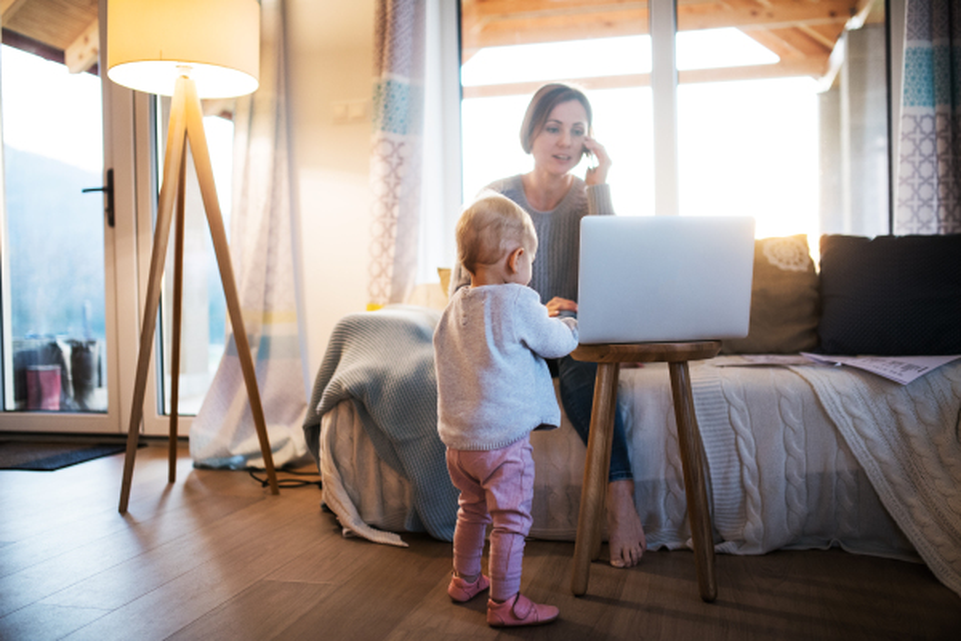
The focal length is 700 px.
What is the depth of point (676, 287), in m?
1.27
